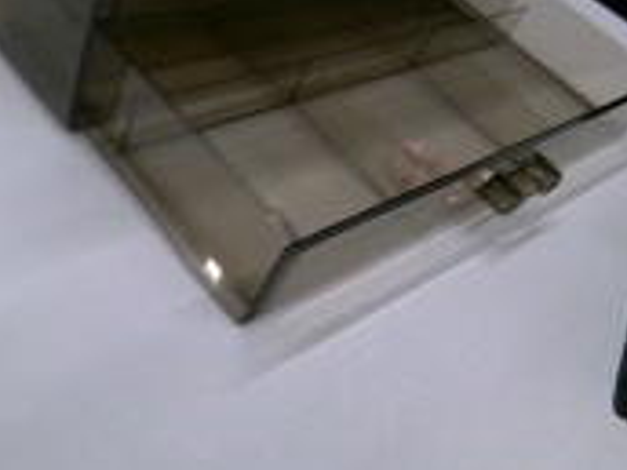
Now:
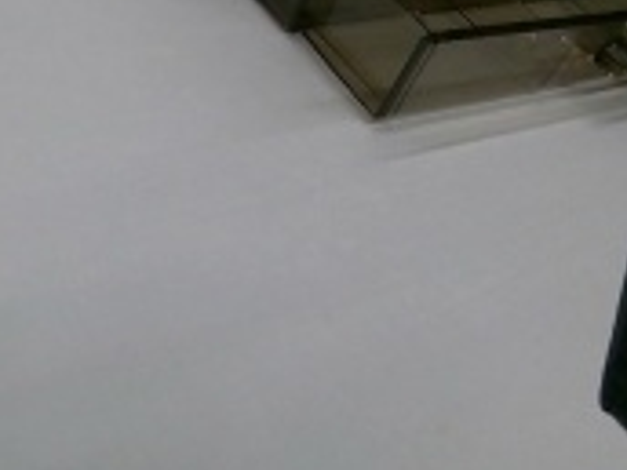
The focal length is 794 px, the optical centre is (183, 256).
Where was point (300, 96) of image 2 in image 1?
[74, 205]
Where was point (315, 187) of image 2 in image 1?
[77, 320]
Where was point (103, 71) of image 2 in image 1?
out of view
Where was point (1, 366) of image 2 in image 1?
out of view
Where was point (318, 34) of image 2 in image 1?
[101, 128]
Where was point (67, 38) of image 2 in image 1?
out of view
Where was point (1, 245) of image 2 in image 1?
out of view
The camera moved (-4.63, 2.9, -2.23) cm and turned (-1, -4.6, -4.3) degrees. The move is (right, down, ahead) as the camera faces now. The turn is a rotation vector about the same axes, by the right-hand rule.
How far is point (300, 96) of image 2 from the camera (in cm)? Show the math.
In image 1: (74, 205)
Lens distortion: small
With the camera's turn undone = (74, 205) rotated by (1, 4.6, 4.3) degrees = (143, 186)
Parallax in x = 143 - 300 = -157 px
Pixels from centre = 143 - 183 = -40 px
Depth = (focal length × move right - pixels from centre × move ahead) / parallax = (794 × (-4.63) - (-40) × (-2.23)) / (-157) = (-3676.22 - 89.2) / (-157) = -3765.42 / (-157) = 24.0 cm
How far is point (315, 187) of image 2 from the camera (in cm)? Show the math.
In image 1: (77, 320)
Lens distortion: small
With the camera's turn undone = (77, 320) rotated by (1, 4.6, 4.3) degrees = (137, 300)
Parallax in x = 137 - 315 = -178 px
Pixels from centre = 137 - 183 = -46 px
Depth = (focal length × move right - pixels from centre × move ahead) / parallax = (794 × (-4.63) - (-46) × (-2.23)) / (-178) = (-3676.22 - 102.58) / (-178) = -3778.8 / (-178) = 21.2 cm
